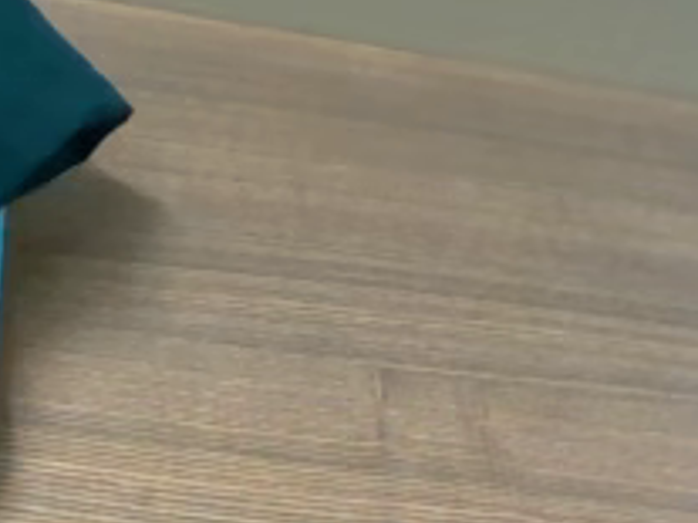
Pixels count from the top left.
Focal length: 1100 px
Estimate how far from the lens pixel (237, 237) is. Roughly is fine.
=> 44cm.
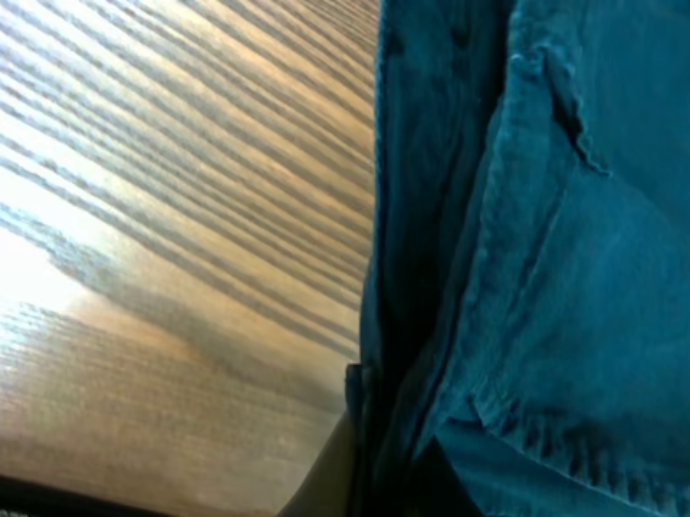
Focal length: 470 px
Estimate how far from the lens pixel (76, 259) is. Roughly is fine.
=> 19cm.
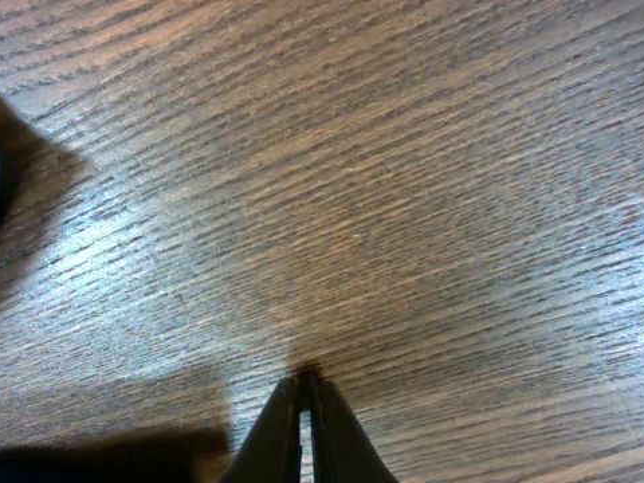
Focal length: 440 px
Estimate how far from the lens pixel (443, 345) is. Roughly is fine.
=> 9cm.
